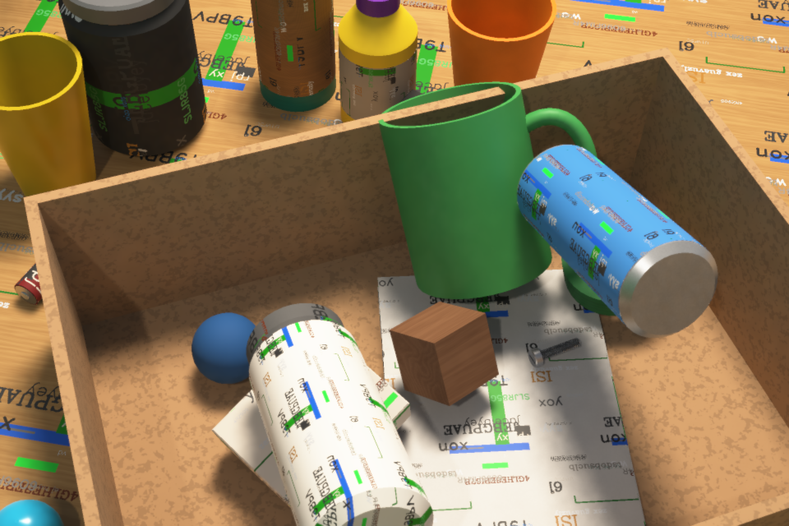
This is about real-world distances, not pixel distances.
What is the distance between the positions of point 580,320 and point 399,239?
134 millimetres

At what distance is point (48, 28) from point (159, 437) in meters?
0.398

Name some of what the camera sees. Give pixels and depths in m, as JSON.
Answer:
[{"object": "bolt", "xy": [551, 352], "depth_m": 0.665}, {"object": "cup", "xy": [50, 126], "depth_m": 0.696}]

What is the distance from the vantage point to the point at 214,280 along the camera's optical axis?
70.6cm

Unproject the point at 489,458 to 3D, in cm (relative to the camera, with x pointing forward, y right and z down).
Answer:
(62.8, 5.4, 11.2)

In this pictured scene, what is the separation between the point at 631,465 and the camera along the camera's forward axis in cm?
62.8

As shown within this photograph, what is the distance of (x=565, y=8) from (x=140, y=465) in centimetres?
51.2

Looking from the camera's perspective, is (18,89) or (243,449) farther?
(18,89)

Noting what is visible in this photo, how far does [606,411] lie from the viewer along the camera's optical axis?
2.129 ft

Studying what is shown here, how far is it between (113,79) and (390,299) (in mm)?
236

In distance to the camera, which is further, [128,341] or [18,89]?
[18,89]

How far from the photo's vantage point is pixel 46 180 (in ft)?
2.414

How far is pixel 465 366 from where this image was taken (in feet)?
2.038

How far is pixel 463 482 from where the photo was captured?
61.9 centimetres

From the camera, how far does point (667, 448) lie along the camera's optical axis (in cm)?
64.7

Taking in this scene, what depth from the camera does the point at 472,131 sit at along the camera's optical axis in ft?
2.001

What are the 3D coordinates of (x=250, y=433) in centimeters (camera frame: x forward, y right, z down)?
(60.6, -8.0, 9.4)
